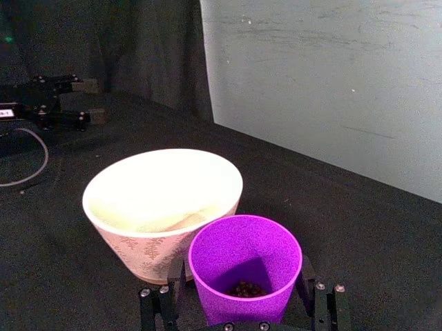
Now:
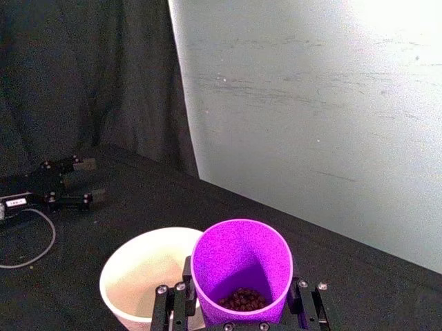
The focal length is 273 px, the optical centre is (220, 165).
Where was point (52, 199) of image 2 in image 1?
[42, 112]
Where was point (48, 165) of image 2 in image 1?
[42, 80]
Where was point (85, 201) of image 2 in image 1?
[81, 118]
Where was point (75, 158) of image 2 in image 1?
[74, 77]
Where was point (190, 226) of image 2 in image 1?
hidden
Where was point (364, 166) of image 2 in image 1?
[406, 119]
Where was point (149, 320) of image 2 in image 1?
[135, 233]
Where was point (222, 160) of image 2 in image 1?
[242, 116]
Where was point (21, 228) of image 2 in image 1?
[18, 158]
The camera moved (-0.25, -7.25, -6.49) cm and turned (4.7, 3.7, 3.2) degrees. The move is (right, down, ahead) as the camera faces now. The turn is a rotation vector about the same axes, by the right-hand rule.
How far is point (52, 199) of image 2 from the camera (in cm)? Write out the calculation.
Match in image 1: (42, 112)
Lens distortion: small
With the camera's turn undone = (42, 112) rotated by (-4.7, -3.7, -3.2) degrees = (16, 144)
Disparity in y = 144 - 199 = -55 px
Pixels from centre = 144 - 165 = -21 px
Depth = (focal length * move down - pixels from centre * move ahead) / disparity = (273 * (-7.25) - (-21) * (-6.49)) / (-55) = (-1979.25 - 136.29) / (-55) = -2115.54 / (-55) = 38.5 cm
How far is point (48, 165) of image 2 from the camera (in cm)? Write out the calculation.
Match in image 1: (42, 80)
Lens distortion: small
With the camera's turn undone = (42, 80) rotated by (-4.7, -3.7, -3.2) degrees = (16, 111)
Disparity in y = 111 - 165 = -54 px
Pixels from centre = 111 - 165 = -54 px
Depth = (focal length * move down - pixels from centre * move ahead) / disparity = (273 * (-7.25) - (-54) * (-6.49)) / (-54) = (-1979.25 - 350.46) / (-54) = -2329.71 / (-54) = 43.1 cm
